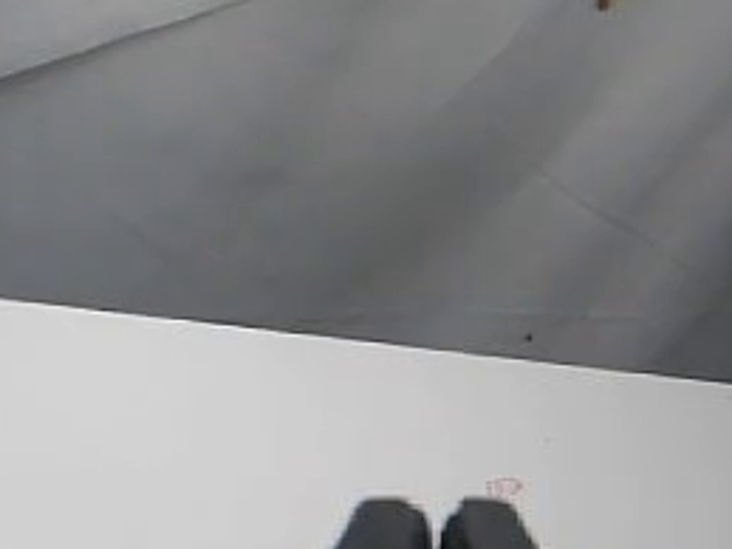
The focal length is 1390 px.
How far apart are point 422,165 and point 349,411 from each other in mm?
367

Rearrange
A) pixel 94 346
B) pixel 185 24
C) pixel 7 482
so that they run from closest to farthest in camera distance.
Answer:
pixel 7 482, pixel 94 346, pixel 185 24

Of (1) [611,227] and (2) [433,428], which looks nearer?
(2) [433,428]

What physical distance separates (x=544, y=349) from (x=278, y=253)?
0.207 metres

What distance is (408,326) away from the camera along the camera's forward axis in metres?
1.016

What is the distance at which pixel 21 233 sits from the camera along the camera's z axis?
39.48 inches

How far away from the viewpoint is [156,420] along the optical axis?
609mm

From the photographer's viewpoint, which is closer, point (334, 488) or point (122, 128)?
point (334, 488)

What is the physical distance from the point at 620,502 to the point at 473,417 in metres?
0.086

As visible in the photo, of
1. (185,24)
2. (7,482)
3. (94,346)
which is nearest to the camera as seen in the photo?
(7,482)

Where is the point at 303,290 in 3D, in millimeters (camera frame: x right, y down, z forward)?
(-45, 11, 1008)

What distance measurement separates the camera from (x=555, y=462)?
602mm

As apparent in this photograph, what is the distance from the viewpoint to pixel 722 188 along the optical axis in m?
0.963

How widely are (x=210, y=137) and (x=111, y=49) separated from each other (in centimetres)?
8.8

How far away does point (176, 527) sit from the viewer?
0.534 metres

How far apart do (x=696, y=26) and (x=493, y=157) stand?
0.529 feet

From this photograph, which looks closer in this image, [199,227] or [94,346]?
[94,346]

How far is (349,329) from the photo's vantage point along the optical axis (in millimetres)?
1018

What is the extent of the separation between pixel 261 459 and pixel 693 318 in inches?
19.86

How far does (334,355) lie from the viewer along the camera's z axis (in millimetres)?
685

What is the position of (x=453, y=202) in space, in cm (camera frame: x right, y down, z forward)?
(6.2, -5.1, 97.7)

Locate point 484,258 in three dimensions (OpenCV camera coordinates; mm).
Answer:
(85, -11, 991)

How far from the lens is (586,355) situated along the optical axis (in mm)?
1016
